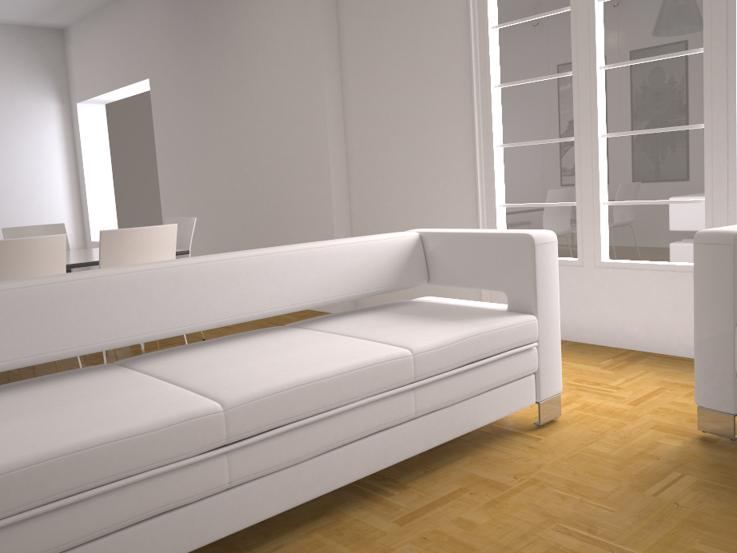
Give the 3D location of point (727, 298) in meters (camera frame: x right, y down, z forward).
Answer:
(1.36, 0.08, 2.67)

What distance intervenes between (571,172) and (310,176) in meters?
2.45

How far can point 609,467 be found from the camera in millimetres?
2627

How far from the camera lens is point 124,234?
13.5 feet

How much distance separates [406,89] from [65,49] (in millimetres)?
6648

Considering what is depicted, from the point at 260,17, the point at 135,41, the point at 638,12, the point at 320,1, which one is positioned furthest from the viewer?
the point at 135,41

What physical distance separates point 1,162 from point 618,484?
9393 mm

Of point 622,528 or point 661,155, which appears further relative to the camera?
point 661,155

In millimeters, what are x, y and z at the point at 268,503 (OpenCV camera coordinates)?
(-296, 674, 2124)

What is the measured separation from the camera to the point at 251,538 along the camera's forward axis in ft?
7.47

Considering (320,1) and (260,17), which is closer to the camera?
(320,1)

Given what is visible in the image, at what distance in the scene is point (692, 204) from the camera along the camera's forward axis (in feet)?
12.9

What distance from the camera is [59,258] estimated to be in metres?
3.93

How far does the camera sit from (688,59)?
12.6 ft

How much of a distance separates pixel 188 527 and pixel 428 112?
155 inches

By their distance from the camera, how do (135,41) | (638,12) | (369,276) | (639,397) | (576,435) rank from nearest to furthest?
1. (576,435)
2. (369,276)
3. (639,397)
4. (638,12)
5. (135,41)

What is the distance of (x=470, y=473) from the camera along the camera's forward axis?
2655mm

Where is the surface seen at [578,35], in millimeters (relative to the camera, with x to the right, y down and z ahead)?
(1274, -1463, 4263)

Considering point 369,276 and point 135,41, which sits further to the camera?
point 135,41

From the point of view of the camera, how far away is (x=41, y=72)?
9.79 m

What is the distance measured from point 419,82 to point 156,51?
3.98 meters

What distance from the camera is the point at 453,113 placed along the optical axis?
5.08 meters

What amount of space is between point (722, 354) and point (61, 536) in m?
2.35
